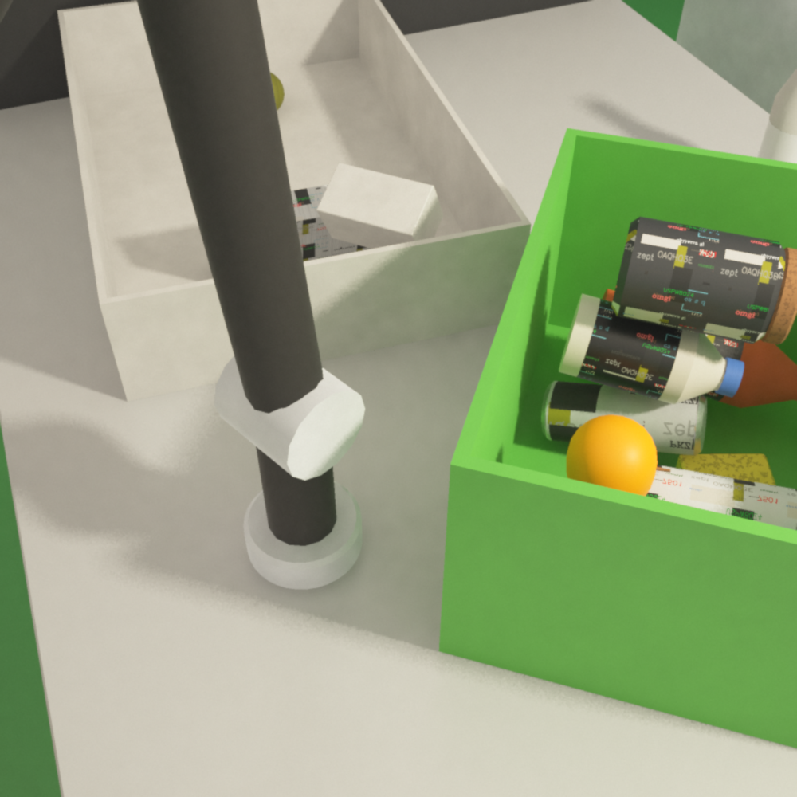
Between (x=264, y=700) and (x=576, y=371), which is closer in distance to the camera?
(x=264, y=700)

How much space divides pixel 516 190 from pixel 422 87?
16.3 cm

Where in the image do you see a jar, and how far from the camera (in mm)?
(707, 281), 704 mm

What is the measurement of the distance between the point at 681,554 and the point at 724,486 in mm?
164

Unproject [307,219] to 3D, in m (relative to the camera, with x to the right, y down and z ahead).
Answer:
(-0.092, -0.180, 0.977)

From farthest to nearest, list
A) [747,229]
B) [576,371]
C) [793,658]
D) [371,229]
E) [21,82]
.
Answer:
[21,82] > [371,229] > [747,229] > [576,371] > [793,658]

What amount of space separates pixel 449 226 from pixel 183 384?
0.369 meters

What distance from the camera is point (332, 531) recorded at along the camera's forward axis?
77.1 cm

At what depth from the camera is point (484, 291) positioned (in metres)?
0.958

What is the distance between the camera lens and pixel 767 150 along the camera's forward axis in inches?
42.07

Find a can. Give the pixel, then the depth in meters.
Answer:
(652, 414), 0.806 meters

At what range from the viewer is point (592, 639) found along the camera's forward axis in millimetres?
664

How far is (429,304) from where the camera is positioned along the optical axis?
948 millimetres

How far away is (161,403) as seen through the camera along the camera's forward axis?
91.8cm

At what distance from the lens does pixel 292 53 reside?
53.41 inches

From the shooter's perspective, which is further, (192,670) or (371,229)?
(371,229)

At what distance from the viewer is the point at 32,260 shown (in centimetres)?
107.0

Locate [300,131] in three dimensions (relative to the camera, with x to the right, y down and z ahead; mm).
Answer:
(-127, -344, 1250)

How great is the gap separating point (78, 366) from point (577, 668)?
56.0 centimetres
